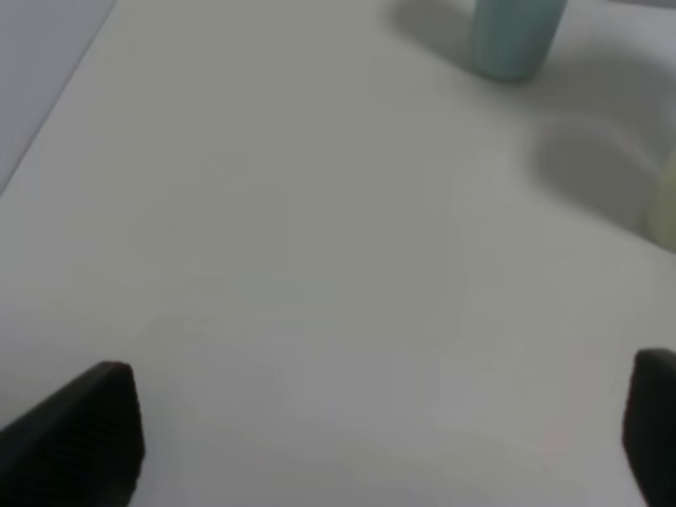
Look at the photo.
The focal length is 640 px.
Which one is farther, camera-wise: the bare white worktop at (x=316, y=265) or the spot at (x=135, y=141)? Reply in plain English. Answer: That's the spot at (x=135, y=141).
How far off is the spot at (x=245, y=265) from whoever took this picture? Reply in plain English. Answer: Around 36.7 cm.
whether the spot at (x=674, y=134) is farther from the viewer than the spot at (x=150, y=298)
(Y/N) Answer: Y
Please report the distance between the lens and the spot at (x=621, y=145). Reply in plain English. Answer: It's about 43.2 cm away.
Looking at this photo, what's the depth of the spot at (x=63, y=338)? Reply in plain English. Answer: I'd say 33.5 cm.
